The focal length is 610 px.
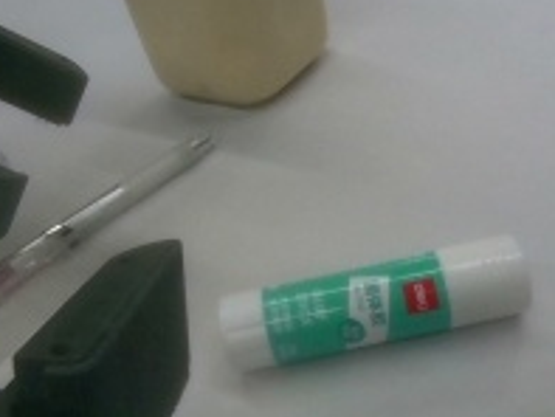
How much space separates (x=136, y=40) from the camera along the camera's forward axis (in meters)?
0.440

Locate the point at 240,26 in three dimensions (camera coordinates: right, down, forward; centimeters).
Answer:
(-1.7, -8.7, 30.1)

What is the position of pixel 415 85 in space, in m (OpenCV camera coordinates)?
(0.073, -0.064, 0.319)

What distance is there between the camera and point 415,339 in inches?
7.73

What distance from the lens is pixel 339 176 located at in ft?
0.898

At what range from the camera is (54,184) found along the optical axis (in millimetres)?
320

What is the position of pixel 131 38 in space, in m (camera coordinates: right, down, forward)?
(-0.101, -0.119, 0.445)

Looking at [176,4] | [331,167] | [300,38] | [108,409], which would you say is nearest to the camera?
[108,409]

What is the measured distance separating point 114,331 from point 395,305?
0.124 m

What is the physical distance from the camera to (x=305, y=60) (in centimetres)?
34.0

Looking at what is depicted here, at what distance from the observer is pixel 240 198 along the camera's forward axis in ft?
0.907

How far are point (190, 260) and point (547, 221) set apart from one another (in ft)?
0.463

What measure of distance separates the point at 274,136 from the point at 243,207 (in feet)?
0.177

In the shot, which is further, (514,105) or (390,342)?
(514,105)

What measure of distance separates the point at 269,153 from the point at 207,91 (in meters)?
0.063

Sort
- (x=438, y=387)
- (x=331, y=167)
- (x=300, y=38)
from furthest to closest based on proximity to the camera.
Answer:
1. (x=300, y=38)
2. (x=331, y=167)
3. (x=438, y=387)

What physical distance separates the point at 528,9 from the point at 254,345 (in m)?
0.281

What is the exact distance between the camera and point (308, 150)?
0.963ft

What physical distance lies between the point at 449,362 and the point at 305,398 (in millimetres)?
47

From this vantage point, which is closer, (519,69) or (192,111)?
(519,69)

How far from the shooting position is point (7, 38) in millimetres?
229

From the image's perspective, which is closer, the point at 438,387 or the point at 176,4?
the point at 438,387

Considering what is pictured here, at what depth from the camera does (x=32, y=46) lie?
23.5cm
